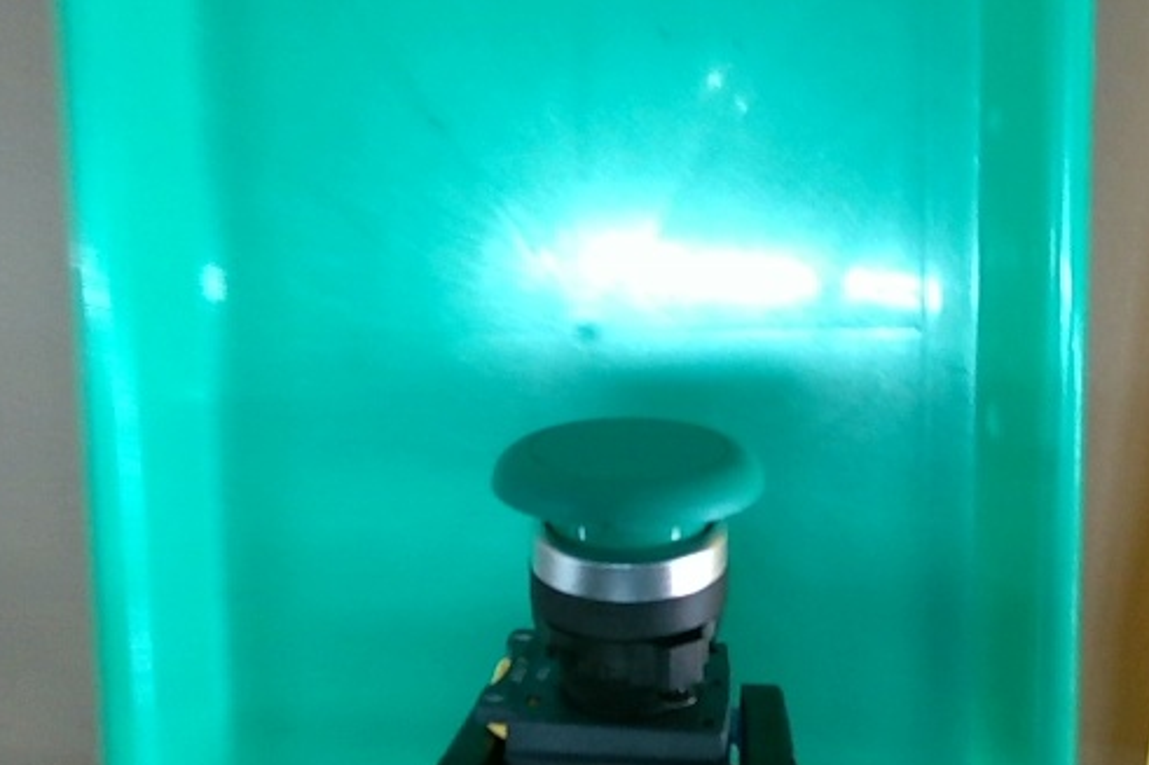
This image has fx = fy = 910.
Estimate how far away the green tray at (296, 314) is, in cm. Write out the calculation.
Actual size ~ 25.2 cm
Opposite edges: (83, 350), (1082, 350)
Size in pixels = 1082 - 83 = 999 px
Depth = focal length * actual size / size in pixels = 910 * 25.2 / 999 = 23.0 cm
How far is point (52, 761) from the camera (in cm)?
25.9
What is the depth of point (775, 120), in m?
0.241
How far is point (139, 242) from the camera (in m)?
0.236
